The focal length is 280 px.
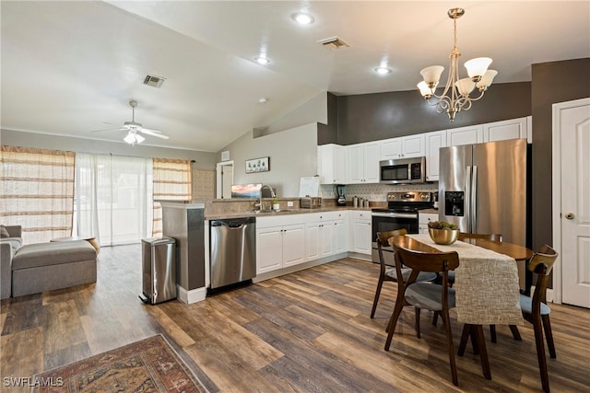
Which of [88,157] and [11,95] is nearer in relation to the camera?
[11,95]

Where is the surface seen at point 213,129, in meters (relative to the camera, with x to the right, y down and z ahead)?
(-1.95, -1.61, 6.65)

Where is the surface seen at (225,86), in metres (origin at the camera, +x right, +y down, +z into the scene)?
(-1.22, -1.94, 4.88)

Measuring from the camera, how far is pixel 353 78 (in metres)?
4.42

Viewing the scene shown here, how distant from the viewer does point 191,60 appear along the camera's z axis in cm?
399

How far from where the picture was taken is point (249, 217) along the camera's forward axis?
11.4 ft

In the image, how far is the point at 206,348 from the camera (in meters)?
2.15

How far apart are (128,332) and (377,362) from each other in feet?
6.73

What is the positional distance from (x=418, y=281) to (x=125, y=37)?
4.20 meters

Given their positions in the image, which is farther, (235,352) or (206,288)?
(206,288)

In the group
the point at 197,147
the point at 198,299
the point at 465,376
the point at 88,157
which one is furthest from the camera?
the point at 197,147

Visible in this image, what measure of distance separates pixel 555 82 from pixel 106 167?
25.8 feet

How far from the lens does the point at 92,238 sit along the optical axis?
491cm

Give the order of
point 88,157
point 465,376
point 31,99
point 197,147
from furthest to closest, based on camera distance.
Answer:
point 197,147 > point 88,157 > point 31,99 > point 465,376

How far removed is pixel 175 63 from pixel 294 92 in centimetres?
227

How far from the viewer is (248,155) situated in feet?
23.1

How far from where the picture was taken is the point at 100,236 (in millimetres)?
6270

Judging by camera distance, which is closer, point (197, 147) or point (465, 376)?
point (465, 376)

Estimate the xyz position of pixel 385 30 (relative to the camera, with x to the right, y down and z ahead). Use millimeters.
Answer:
(900, -1645, 2758)

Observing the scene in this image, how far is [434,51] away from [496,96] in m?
1.59

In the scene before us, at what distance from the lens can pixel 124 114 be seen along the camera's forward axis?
540cm

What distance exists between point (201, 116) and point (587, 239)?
6.23 meters

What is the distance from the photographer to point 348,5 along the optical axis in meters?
2.39
